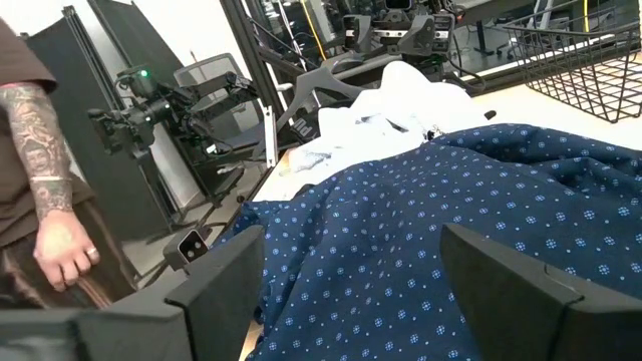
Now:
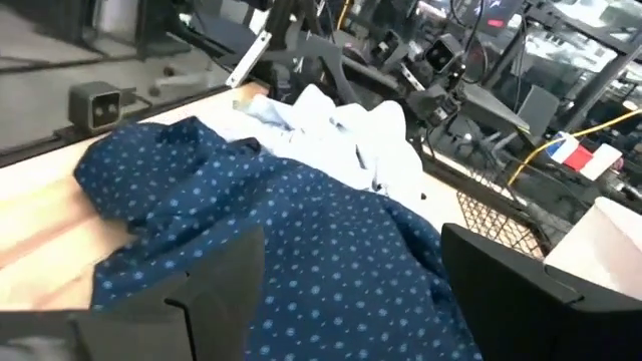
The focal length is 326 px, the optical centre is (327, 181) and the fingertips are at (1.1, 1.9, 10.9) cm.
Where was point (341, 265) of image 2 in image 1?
[431, 216]
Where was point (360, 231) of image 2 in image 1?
[431, 176]
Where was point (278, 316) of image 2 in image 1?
[406, 300]
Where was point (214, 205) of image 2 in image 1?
[298, 252]
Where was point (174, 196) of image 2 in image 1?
[262, 267]
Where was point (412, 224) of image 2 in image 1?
[485, 137]
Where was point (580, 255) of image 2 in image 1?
out of view
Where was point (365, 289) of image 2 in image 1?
[468, 218]
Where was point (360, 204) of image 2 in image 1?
[420, 158]
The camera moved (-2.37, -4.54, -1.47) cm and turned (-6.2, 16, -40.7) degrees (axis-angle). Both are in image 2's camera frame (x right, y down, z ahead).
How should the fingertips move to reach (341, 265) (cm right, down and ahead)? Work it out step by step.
Same point in image 1: (431, 216)
Lens distortion: small
Without the rotation = (431, 216) rotated by (6.2, -16, 40.7) degrees = (310, 209)
Parallax in y = 209 − 265 = -56 px
Pixels from centre = 209 − 181 = 28 px
Depth = (focal length × move down − pixels from centre × move ahead) / parallax = (326 × (-4.54) − 28 × (-1.47)) / (-56) = (-1480.04 − (-41.16)) / (-56) = -1438.88 / (-56) = 25.7 cm
Right of the camera = (x − centre x) × depth / focal length = (341 − 327) × 25.7 / 326 = 1.1 cm
Down from the camera = (y − centre y) × depth / focal length = (265 − 181) × 25.7 / 326 = 6.6 cm
From the fingertips = (right, down, depth) − fingertips = (1.1, 6.6, 25.7) − (1.1, 1.9, 10.9) = (0.0, 4.7, 14.8) cm
If I closed now, would that point be between the fingertips? no
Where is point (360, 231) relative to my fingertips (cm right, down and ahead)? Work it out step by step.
Same point in image 1: (431, 176)
Lens distortion: small
Without the rotation = (431, 176) rotated by (6.2, -16, 40.7) degrees = (335, 180)
Parallax in y = 180 − 231 = -51 px
Pixels from centre = 180 − 181 = -1 px
Depth = (focal length × move down − pixels from centre × move ahead) / parallax = (326 × (-4.54) − (-1) × (-1.47)) / (-51) = (-1480.04 − 1.47) / (-51) = -1481.51 / (-51) = 29.0 cm
Right of the camera = (x − centre x) × depth / focal length = (360 − 327) × 29.0 / 326 = 2.9 cm
Down from the camera = (y − centre y) × depth / focal length = (231 − 181) × 29.0 / 326 = 4.4 cm
From the fingertips = (right, down, depth) − fingertips = (2.9, 4.4, 29.0) − (1.1, 1.9, 10.9) = (1.8, 2.5, 18.1) cm
If I closed now, would that point be between the fingertips? no
